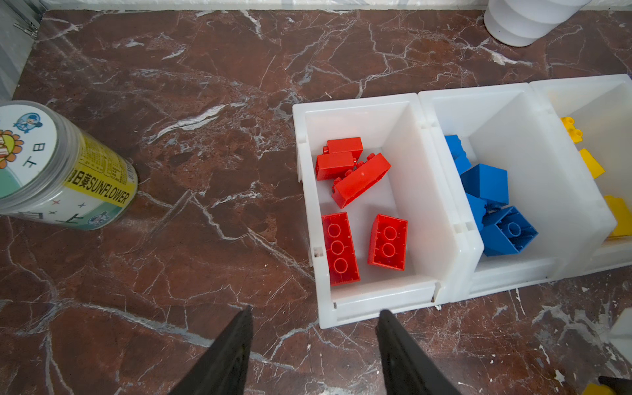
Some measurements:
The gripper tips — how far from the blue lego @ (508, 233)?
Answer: Approx. 8.9 in.
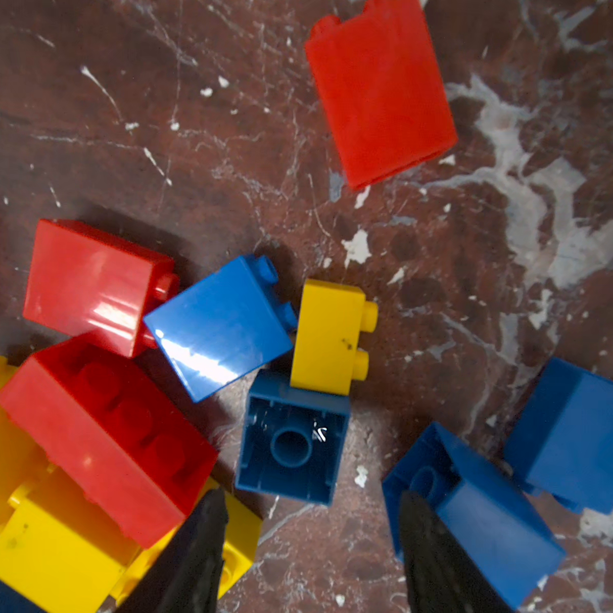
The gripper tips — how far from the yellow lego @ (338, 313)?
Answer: Approx. 2.0 in.
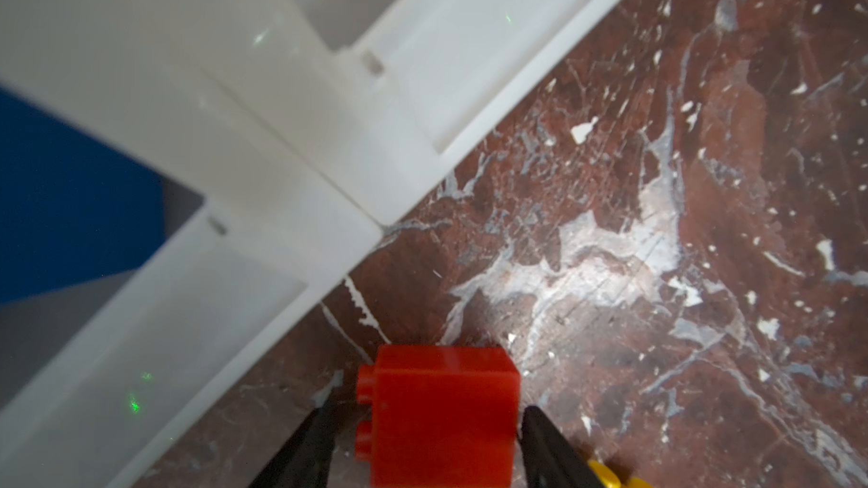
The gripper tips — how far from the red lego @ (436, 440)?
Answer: Approx. 0.4 in.
